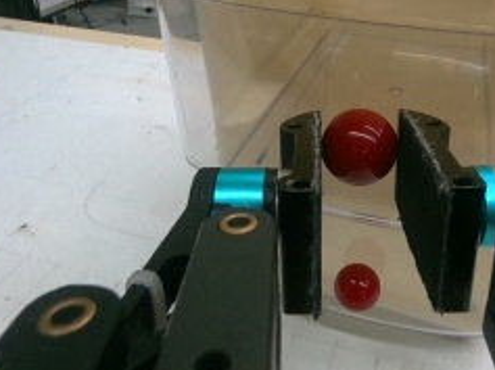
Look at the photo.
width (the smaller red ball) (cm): 1.6
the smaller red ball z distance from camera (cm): 16.4
